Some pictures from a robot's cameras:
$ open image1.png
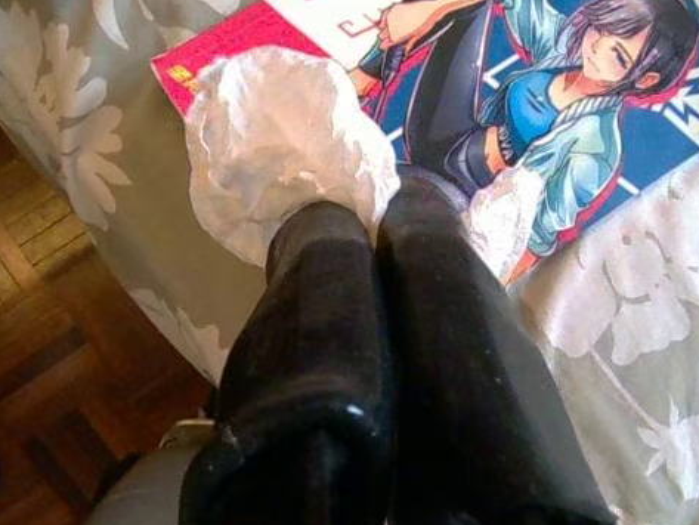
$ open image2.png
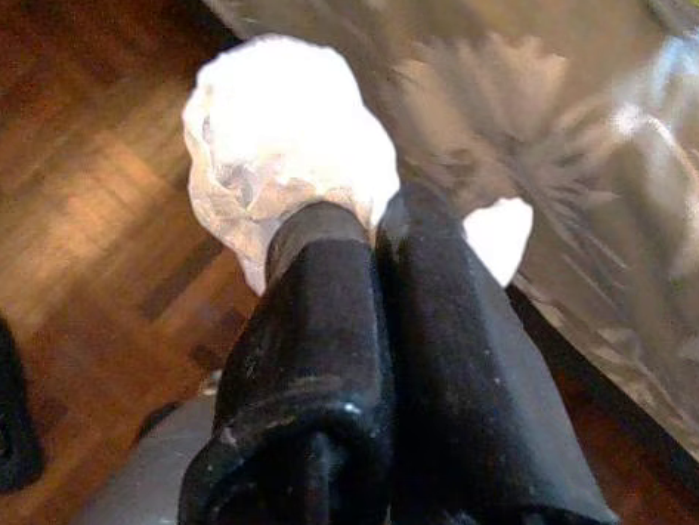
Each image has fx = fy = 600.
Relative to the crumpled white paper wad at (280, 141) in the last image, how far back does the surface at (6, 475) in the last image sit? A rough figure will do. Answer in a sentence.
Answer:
The distance from the camera to the surface at (6, 475) in the last image exceeds that to the crumpled white paper wad at (280, 141) in the last image by 52 centimetres.
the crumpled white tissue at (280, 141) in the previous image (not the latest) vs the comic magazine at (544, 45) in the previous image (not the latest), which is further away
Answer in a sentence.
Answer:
Between the crumpled white tissue at (280, 141) in the previous image (not the latest) and the comic magazine at (544, 45) in the previous image (not the latest), the one lying at greater depth is the comic magazine.
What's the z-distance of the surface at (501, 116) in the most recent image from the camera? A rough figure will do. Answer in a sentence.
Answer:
From where the picture was taken, the surface at (501, 116) in the most recent image is about 34 centimetres away.
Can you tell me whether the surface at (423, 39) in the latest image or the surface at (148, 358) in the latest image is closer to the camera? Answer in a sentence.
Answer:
Looking at the surface at (423, 39) in the latest image and the surface at (148, 358) in the latest image, the camera sits closer to the surface at (423, 39) in the latest image.
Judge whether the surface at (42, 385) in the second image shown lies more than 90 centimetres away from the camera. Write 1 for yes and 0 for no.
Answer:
0
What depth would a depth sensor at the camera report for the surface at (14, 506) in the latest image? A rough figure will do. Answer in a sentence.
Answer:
The surface at (14, 506) in the latest image is at a depth of 63 centimetres.
